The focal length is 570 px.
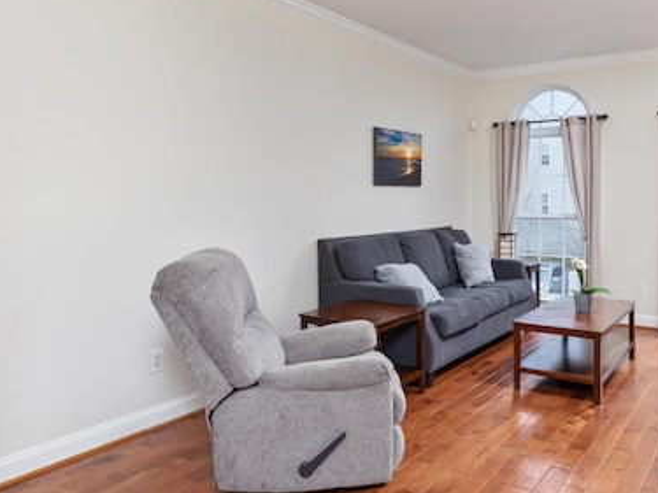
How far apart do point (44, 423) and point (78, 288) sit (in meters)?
0.65

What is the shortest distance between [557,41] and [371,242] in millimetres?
2545

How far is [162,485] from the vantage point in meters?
2.83

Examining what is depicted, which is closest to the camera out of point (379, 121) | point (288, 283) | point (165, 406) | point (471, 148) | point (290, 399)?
point (290, 399)

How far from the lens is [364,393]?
99.6 inches

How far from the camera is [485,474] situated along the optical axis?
106 inches

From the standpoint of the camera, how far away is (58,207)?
3.01 m

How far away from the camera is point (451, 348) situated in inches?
161

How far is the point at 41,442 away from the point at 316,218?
87.0 inches

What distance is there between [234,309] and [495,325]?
2841 millimetres

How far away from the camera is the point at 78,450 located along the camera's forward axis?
318 cm

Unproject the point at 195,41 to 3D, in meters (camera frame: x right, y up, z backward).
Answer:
(-0.80, 1.26, -3.53)

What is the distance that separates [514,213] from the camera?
19.6 ft

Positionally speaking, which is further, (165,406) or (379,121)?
(379,121)

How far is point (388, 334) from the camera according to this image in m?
4.20

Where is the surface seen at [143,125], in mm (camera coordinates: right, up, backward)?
(-1014, 686, -3311)

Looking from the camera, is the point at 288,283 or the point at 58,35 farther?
the point at 288,283

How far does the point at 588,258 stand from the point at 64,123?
4689mm

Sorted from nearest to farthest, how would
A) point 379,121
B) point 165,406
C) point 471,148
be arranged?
point 165,406
point 379,121
point 471,148

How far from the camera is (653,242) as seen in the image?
5.14 meters

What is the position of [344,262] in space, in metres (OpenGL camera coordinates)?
(0.14, -0.11, -4.34)

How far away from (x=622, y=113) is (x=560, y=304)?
2298 millimetres

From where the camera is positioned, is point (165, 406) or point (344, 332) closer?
point (344, 332)
